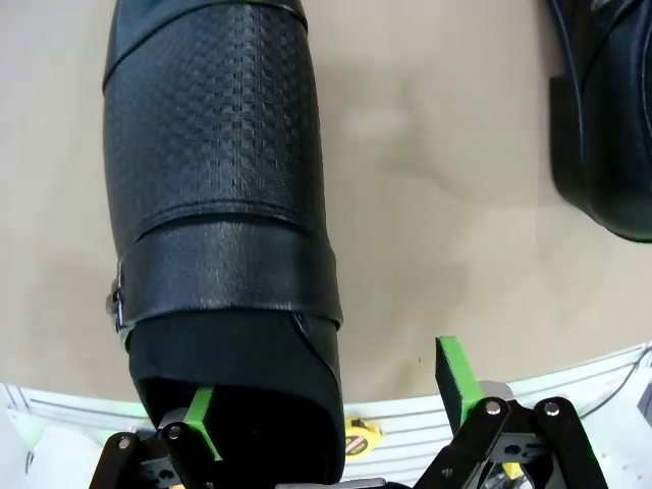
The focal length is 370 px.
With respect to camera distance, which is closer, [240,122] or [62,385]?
[240,122]

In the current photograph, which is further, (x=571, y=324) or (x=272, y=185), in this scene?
(x=571, y=324)

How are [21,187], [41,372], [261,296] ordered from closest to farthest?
[261,296] → [21,187] → [41,372]

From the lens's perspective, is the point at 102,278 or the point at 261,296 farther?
the point at 102,278

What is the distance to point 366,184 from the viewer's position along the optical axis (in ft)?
0.564

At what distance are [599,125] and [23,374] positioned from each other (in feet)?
1.248

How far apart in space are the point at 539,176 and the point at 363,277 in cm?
11.2

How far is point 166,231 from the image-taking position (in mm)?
94

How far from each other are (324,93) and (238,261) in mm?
97

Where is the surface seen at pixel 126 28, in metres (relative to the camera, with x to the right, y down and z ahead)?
(-0.077, -0.086, 0.109)

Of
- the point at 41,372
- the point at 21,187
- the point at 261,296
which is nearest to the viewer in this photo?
the point at 261,296

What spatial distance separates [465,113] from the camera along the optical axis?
0.534 ft

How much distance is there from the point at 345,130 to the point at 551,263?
0.484 ft

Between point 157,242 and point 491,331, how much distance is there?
0.644 feet

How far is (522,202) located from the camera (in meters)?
0.182

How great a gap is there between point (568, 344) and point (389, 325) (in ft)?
0.482

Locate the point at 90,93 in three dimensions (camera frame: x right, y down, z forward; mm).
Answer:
(-114, -76, 141)

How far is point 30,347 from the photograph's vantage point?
0.613 feet

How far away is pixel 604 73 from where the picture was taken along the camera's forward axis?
113mm

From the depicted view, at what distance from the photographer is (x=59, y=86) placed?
13.7 centimetres

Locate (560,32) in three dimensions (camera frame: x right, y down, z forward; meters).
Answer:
(0.119, -0.112, 0.138)

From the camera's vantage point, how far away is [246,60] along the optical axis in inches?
4.10

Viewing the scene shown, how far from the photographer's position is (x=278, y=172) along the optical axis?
0.104 metres
